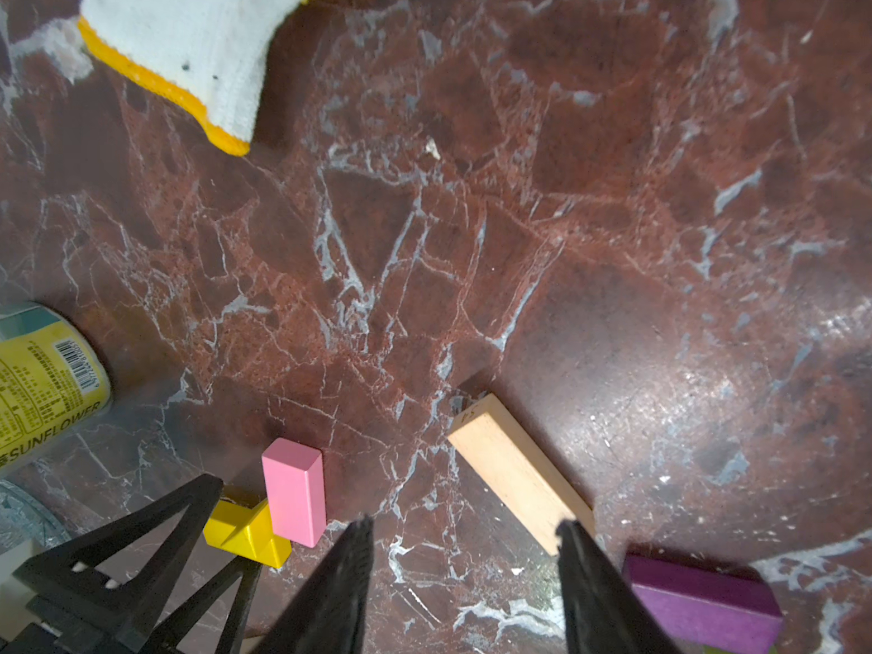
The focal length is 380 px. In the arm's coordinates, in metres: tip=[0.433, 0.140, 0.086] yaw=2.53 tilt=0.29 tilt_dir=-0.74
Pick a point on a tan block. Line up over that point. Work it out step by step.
Tan block: at (519, 472)
Where the gripper would land: (516, 370)
Offset right in the image: about 0.006 m
Offset up in the image: about -0.038 m
Image right, in the arm's axes = (cos(yaw), sin(yaw)) = (cos(2.53), sin(2.53)) = (-0.819, 0.574)
Image up, in the arm's axes = (-sin(yaw), cos(yaw)) = (-0.574, -0.819)
Move = offset right * image right + offset up * image up = 0.006 * (-0.819, 0.574) + (-0.038) * (-0.574, -0.819) = (0.017, 0.035) m
Target = tip + move = (0.433, 0.140) + (0.017, 0.035) = (0.450, 0.175) m
Distance to move = sqrt(0.017^2 + 0.035^2) = 0.039 m
Lined up before moving (within 0.02 m)? 0.039 >= 0.02, so no
